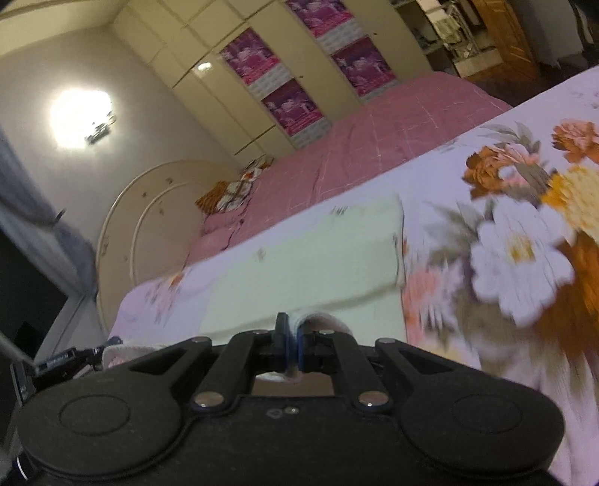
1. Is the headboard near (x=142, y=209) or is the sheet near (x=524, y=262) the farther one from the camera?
headboard
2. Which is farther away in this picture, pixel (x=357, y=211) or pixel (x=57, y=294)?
pixel (x=57, y=294)
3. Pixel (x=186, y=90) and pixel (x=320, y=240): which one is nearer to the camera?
pixel (x=320, y=240)
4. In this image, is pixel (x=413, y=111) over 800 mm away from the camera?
Yes.
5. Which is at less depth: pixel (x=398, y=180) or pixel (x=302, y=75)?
pixel (x=398, y=180)
